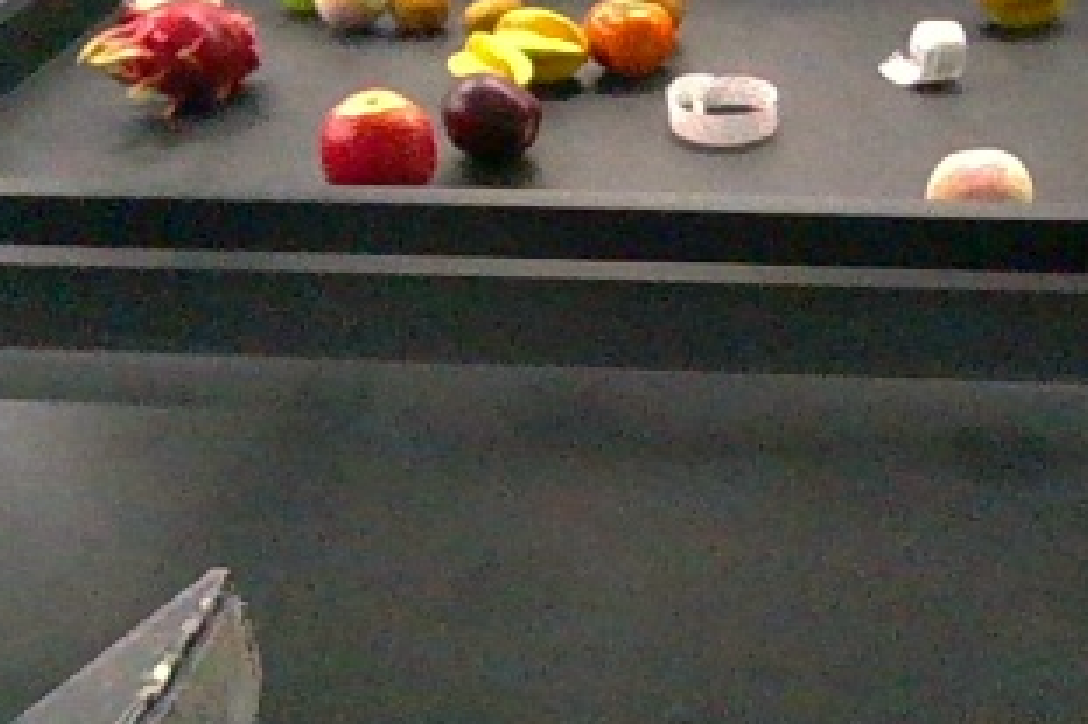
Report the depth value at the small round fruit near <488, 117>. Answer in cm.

117cm

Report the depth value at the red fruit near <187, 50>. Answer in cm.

127cm

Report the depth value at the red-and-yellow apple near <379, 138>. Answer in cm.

110cm

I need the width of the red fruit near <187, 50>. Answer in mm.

96mm

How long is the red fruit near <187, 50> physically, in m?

0.14m

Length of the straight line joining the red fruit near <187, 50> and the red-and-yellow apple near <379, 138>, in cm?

28cm

